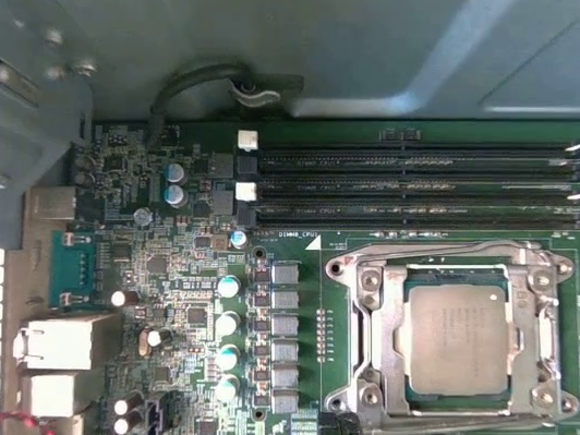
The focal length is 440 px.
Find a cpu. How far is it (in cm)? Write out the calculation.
Position in the image: (458, 339)
Edges: (456, 285), (456, 395)
Size in the image = 395 − 285 = 110 px
Actual size ≈ 4.3 cm
Distance from the camera = focal length × actual size ÷ size in the image = 440 × 4.3 ÷ 110 = 17.2 cm
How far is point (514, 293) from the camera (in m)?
0.171
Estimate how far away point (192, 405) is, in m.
0.178
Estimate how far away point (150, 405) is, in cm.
16.7
